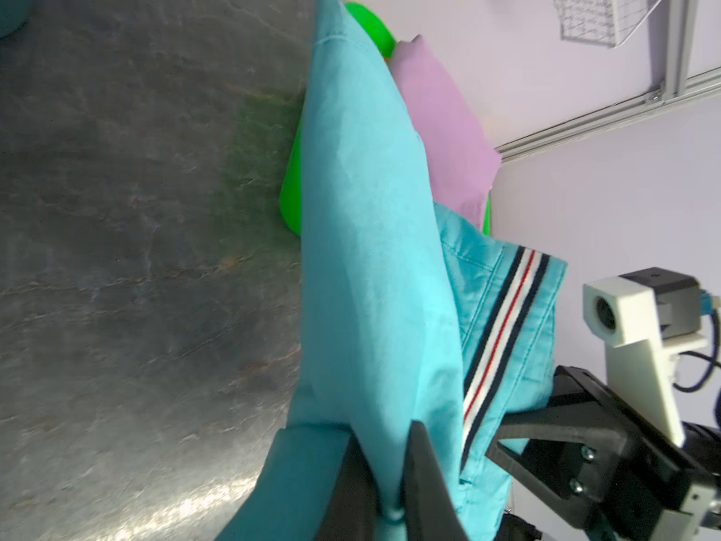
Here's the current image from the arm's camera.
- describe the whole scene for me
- A turquoise garment with a navy, white and red striped band is held up by the gripper over a dark, marbled surface. Behind it is a bright green container with a light purple cloth at it. A second black gripper with a camera-like device on a white mount is at the right, against a pale wall with a metal frame and a white wire basket.
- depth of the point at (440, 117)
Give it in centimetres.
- Around 37.6 centimeters.
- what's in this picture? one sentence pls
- A gripper holding a turquoise piece of clothing above a dark surface, with a green container, a purple cloth and another robot gripper nearby.
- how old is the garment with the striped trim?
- can't tell its age from a photo
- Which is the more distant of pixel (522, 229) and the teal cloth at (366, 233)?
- Pixel (522, 229).
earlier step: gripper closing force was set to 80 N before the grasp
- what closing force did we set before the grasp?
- 80 N
